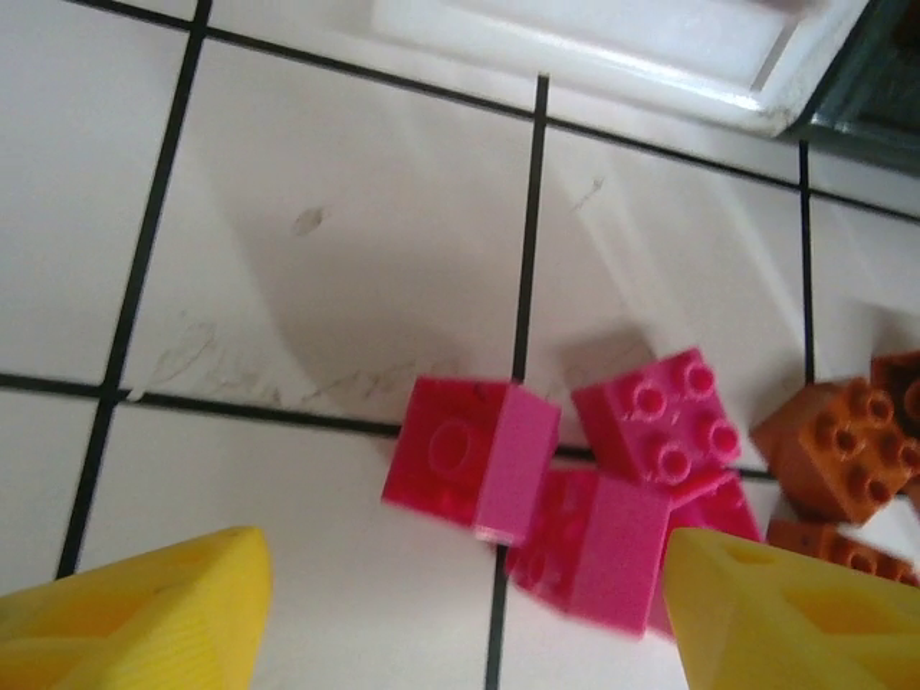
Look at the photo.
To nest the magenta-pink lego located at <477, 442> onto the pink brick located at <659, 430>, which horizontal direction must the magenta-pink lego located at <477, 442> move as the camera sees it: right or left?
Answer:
right
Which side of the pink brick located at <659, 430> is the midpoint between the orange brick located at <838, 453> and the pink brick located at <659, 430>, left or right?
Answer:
right
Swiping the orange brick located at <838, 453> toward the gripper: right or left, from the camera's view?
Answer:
left
